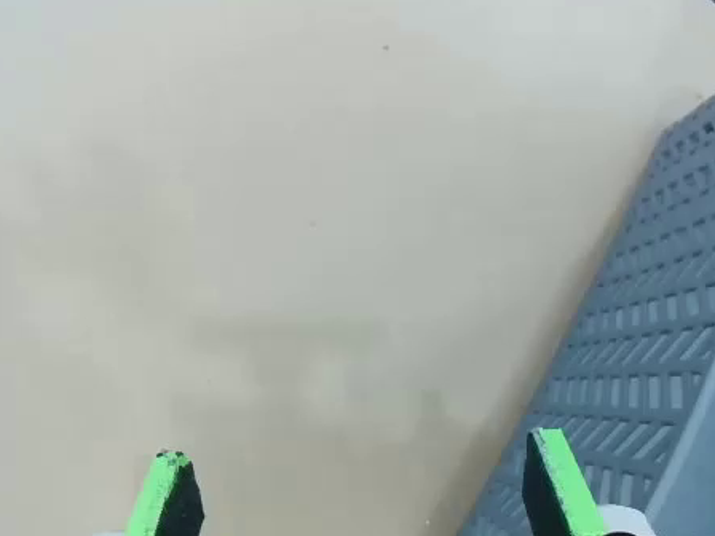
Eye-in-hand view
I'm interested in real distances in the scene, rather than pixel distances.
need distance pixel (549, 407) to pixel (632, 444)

Straight line: 7.3 cm.

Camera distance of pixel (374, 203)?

It's roughly 26.0 cm from the lens.

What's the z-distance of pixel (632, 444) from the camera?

Roughly 15.9 cm.

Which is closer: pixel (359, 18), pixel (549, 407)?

Pixel (549, 407), by the look of it.

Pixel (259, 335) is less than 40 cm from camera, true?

yes

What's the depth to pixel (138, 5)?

Its depth is about 26.2 cm.

